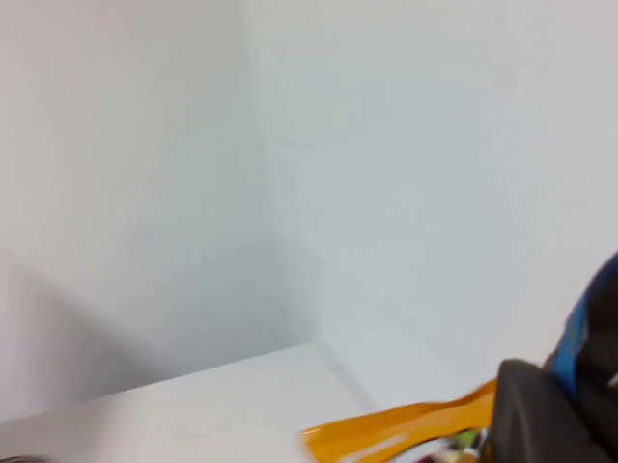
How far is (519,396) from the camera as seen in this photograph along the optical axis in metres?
0.101

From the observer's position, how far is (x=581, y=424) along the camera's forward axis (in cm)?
9.0

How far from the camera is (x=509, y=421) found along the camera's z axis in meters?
0.107

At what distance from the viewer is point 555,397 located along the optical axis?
97mm

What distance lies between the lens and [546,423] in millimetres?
90

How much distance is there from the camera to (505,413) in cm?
11.0

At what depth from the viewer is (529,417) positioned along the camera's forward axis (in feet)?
0.307
